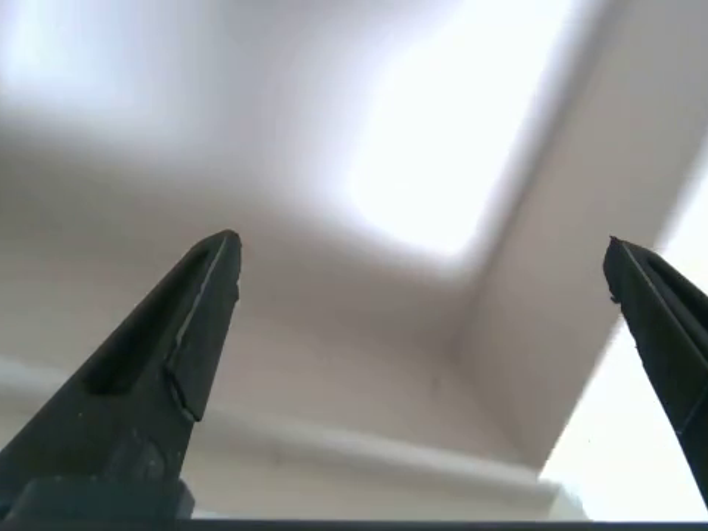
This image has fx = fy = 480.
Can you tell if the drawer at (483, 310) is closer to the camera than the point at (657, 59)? Nope.
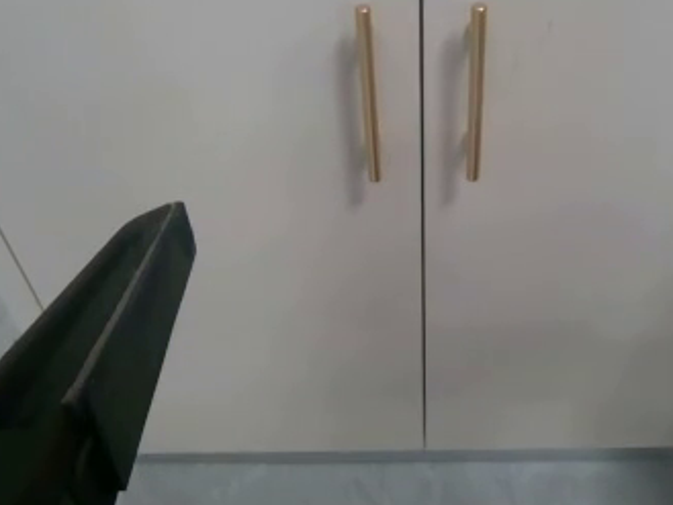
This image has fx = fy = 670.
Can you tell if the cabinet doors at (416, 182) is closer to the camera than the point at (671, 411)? Yep.
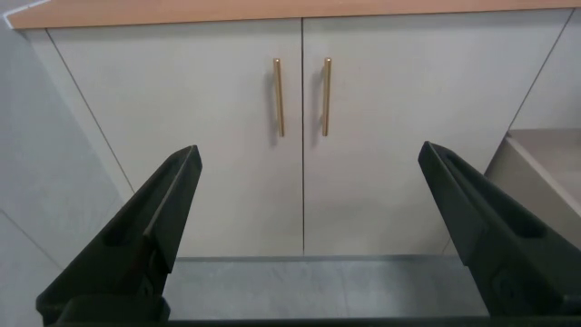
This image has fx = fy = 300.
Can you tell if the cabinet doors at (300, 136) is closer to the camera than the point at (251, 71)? Nope.
